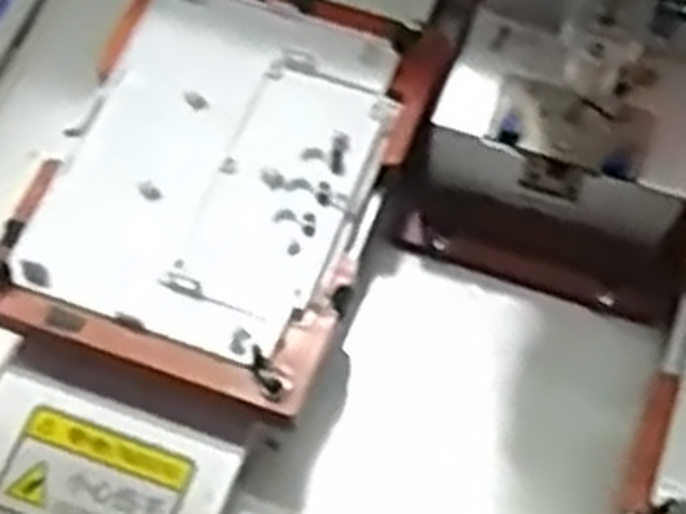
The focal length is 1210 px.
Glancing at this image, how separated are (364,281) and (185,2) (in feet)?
0.555

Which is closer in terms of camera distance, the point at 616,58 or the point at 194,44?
the point at 616,58

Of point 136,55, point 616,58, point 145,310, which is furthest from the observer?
point 136,55

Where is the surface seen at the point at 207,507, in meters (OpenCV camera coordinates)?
(-0.060, 0.111, 0.531)

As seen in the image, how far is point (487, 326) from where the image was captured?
621mm

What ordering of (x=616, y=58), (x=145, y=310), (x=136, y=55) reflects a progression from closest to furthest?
(x=616, y=58), (x=145, y=310), (x=136, y=55)

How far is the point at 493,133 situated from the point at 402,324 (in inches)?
4.43

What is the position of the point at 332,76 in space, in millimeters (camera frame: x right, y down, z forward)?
(-6, -89, 605)

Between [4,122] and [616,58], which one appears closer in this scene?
[616,58]

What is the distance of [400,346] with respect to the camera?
0.622m

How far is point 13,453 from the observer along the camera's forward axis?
53.9 cm

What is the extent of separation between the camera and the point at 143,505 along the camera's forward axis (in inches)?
20.99

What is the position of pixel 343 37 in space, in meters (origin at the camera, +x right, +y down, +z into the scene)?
(0.000, -0.110, 0.610)

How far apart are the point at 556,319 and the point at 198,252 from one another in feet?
0.614

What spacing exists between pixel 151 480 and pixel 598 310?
23.8cm

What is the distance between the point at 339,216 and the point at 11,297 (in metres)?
0.154

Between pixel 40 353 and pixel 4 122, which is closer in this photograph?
pixel 40 353

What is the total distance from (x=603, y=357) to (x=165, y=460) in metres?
0.224

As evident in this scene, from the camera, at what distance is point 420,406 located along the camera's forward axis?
2.023ft

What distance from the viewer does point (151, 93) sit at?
0.596m

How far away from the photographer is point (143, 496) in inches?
21.06

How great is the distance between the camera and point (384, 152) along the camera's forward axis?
1.919 ft

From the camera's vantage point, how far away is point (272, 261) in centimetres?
55.6
